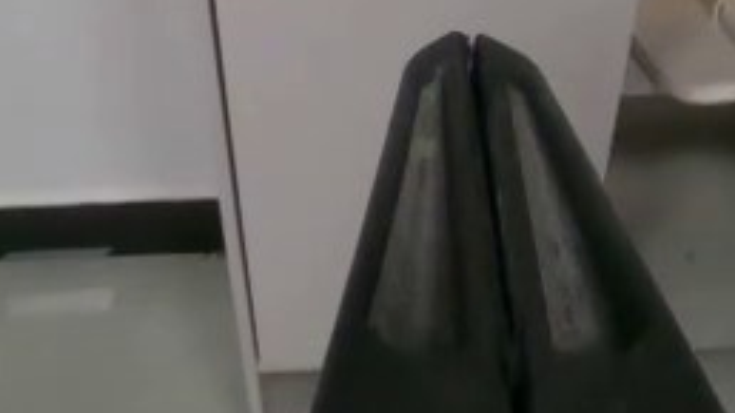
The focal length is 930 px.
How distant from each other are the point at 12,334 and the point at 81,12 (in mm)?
302

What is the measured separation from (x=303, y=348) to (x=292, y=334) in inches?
0.56

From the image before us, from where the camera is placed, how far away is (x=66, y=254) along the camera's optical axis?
913mm

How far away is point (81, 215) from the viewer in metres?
0.880

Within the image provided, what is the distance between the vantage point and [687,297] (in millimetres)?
715

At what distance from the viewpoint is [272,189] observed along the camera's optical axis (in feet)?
1.872

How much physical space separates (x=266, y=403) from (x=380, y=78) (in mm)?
356

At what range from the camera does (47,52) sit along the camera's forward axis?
2.514 ft

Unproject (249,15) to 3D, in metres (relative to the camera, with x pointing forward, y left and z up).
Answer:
(0.483, 0.062, 0.100)

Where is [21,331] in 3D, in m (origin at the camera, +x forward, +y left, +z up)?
(0.855, 0.307, -0.110)

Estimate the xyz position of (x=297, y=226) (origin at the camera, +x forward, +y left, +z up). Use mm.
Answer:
(593, 43, -12)

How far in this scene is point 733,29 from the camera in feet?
2.013

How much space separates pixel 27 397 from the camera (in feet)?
2.646

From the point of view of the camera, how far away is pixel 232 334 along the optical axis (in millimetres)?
853

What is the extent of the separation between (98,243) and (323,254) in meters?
0.372

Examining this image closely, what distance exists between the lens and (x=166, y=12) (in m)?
0.747
